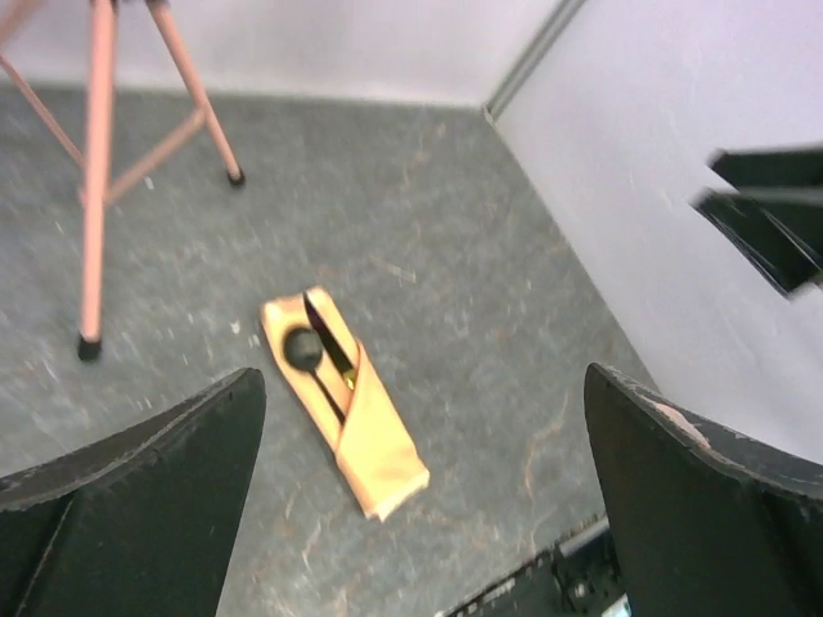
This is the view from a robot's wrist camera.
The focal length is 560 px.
fingertip-to-pink stand leg seen at (97, 199) distance:
0.40 meters
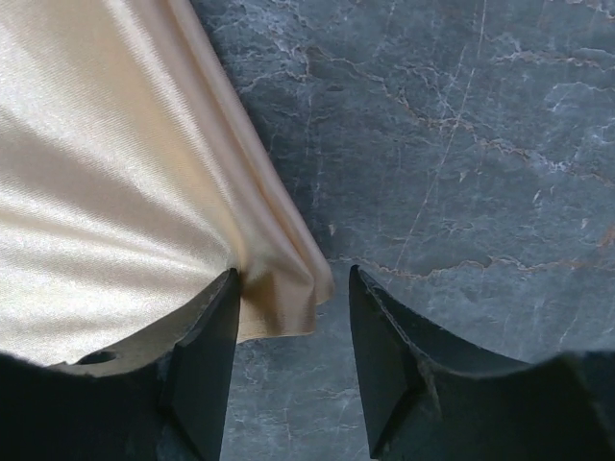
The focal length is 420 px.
fingertip-to-cloth seen at (89, 191) distance:
0.07 meters
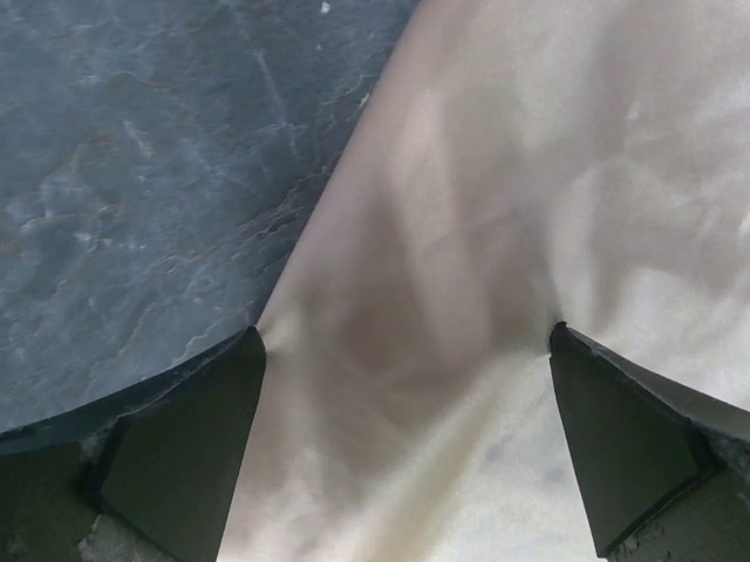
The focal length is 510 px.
fingertip-to-cloth seen at (622, 170) distance:
0.08 meters
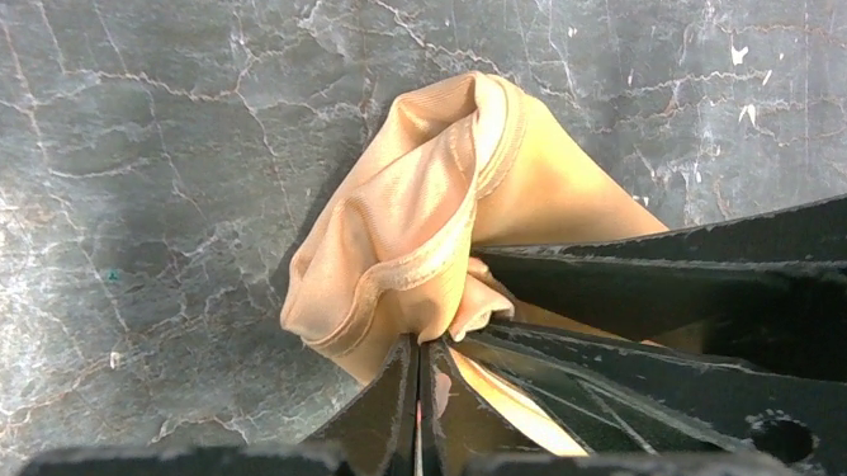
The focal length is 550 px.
fingertip-to-cloth seen at (472, 174) distance:
0.05 meters
